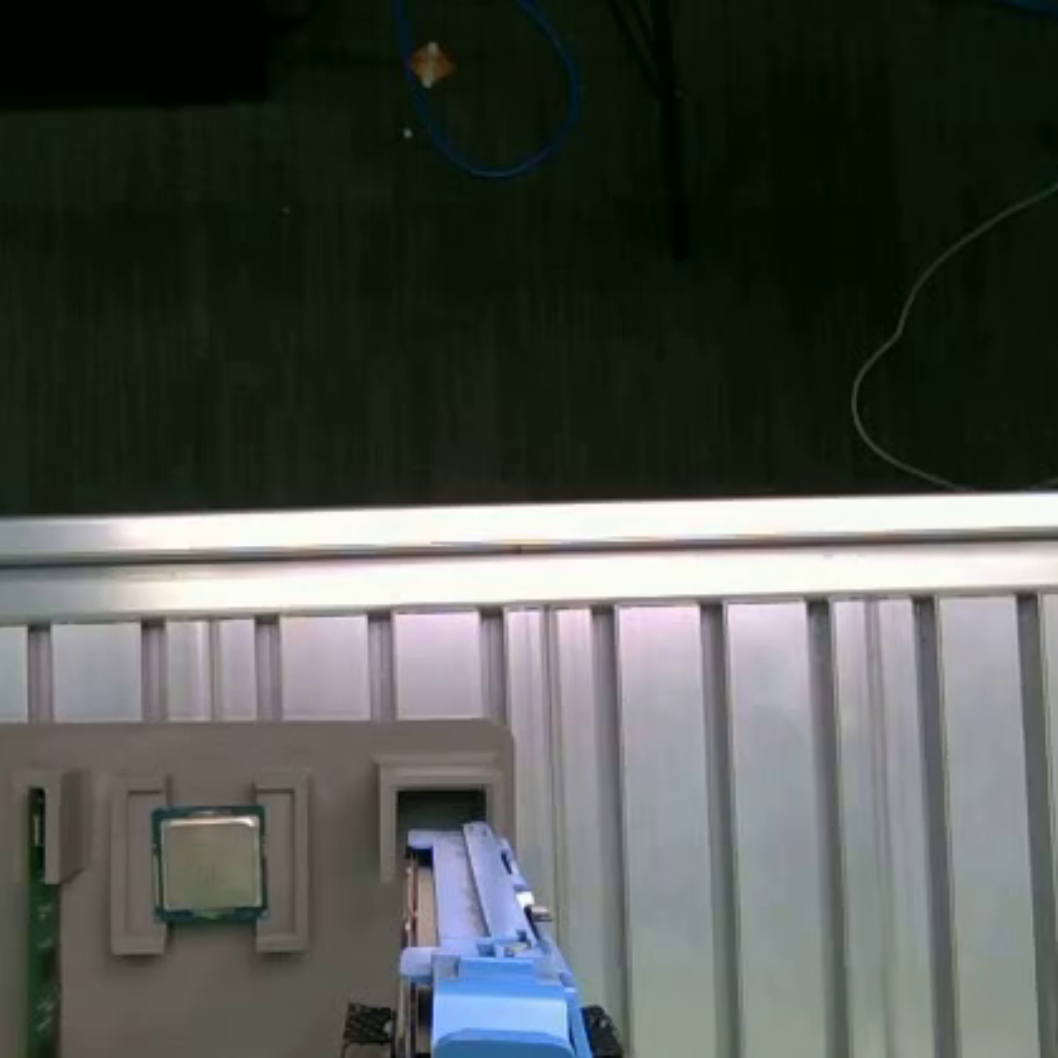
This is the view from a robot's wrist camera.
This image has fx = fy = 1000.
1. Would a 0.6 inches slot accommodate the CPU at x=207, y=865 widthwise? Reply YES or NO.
NO
